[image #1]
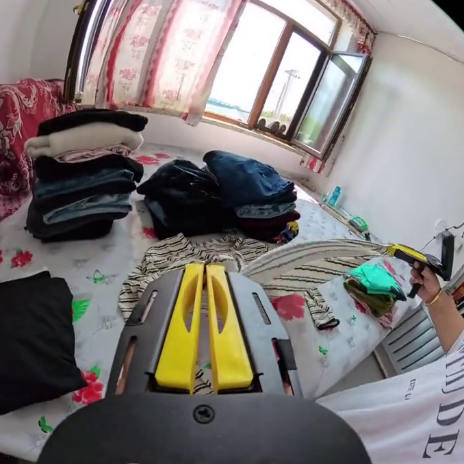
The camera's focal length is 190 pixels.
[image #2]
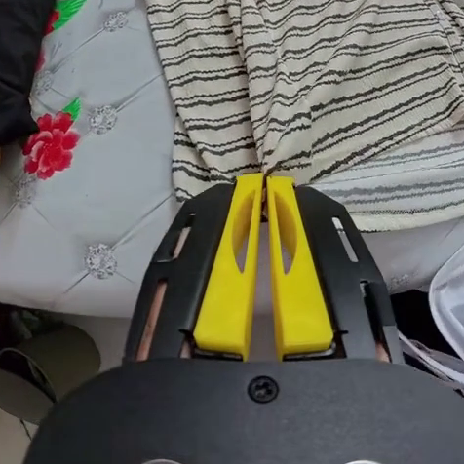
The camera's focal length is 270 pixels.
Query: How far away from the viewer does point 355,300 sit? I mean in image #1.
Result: About 0.88 meters from the camera.
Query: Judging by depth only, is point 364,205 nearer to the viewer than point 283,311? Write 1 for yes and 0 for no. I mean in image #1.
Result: 0
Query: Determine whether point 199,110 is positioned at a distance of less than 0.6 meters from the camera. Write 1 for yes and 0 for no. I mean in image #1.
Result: 0
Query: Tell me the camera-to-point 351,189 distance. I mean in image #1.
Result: About 2.09 meters from the camera.
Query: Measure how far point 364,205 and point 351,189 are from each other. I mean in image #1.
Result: Looks like 0.24 meters.
